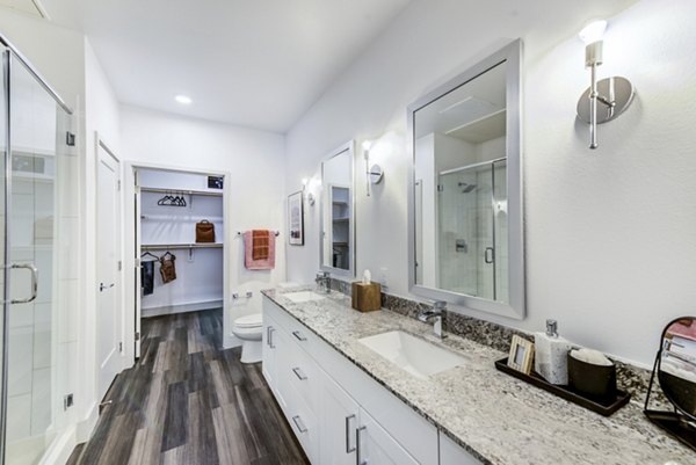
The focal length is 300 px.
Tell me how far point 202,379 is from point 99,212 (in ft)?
5.42

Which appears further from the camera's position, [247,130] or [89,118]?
[247,130]

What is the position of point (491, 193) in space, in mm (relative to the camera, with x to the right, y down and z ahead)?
(633, -174, 1311)

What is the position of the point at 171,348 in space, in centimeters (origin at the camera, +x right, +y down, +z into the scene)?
(-204, 134, 343)

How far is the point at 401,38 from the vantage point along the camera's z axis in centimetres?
178

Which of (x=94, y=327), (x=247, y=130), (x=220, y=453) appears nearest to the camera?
(x=220, y=453)

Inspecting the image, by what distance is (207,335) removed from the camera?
3859 millimetres

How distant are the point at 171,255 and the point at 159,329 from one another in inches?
48.5

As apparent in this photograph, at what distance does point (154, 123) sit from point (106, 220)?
1201mm

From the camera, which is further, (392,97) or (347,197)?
(347,197)

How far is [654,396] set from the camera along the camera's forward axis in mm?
807

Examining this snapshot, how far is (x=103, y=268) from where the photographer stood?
7.85ft

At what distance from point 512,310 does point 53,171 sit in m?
2.76

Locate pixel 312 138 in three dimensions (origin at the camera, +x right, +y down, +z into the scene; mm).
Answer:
(-357, -949, 2996)

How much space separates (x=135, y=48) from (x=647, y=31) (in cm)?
278

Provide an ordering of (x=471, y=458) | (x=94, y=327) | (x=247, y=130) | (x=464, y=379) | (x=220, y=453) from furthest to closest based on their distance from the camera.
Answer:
(x=247, y=130) > (x=94, y=327) > (x=220, y=453) > (x=464, y=379) > (x=471, y=458)

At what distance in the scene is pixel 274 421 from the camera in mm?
2084

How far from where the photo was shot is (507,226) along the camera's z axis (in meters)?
1.21

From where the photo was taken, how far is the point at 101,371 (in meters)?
2.31

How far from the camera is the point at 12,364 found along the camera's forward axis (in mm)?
1685

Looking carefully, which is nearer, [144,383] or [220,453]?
[220,453]

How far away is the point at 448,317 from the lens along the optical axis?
1.45m

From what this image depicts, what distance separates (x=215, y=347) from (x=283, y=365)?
71.9 inches
